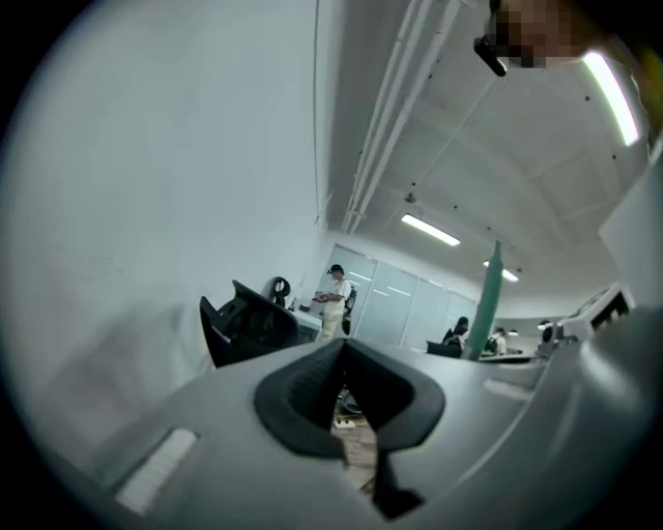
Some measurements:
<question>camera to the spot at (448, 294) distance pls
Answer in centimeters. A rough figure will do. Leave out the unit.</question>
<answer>376</answer>
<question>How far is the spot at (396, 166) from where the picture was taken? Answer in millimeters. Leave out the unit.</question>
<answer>2455</answer>
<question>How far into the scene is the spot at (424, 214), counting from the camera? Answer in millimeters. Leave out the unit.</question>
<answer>3234</answer>
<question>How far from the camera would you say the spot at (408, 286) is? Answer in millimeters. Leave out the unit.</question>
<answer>3651</answer>
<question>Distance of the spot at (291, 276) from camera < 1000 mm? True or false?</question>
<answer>false</answer>
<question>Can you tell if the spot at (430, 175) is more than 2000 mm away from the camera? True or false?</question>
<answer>true</answer>
